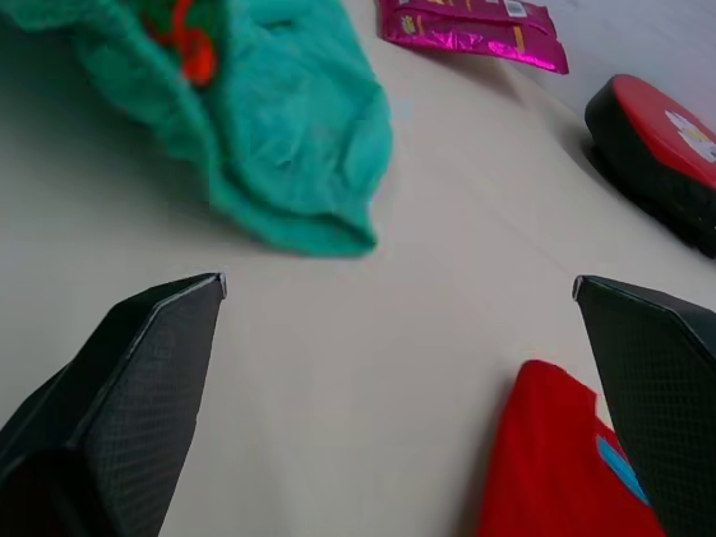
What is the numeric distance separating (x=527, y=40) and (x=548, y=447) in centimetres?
47.1

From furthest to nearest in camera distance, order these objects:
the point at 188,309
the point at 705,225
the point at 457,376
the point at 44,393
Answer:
the point at 705,225
the point at 457,376
the point at 188,309
the point at 44,393

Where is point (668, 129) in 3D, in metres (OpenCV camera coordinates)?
(0.317, -0.142, 0.497)

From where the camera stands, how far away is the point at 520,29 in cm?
53.3

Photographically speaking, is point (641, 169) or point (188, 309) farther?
point (641, 169)

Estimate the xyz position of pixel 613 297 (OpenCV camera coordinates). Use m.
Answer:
(0.045, 0.005, 0.086)

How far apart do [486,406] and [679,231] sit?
1.248 feet

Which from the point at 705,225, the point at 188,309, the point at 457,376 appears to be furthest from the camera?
the point at 705,225

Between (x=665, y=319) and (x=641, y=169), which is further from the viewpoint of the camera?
(x=641, y=169)

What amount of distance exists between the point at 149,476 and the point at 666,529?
2.86 inches

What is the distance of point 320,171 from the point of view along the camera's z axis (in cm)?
24.4

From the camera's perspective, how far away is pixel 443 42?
0.499 m

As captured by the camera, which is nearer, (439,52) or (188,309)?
(188,309)

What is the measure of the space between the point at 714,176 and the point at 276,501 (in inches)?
19.76

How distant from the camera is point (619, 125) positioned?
1.611 feet

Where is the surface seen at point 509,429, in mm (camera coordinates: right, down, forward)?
(61, 64, 199)

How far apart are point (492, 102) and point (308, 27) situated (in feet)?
0.734

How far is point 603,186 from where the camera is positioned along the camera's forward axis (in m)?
0.470

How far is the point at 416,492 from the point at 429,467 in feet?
0.040

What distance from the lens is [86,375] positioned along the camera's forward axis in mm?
62

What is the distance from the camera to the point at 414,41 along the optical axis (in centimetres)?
49.5

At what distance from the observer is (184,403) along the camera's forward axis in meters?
0.082

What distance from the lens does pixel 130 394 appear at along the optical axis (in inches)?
2.51
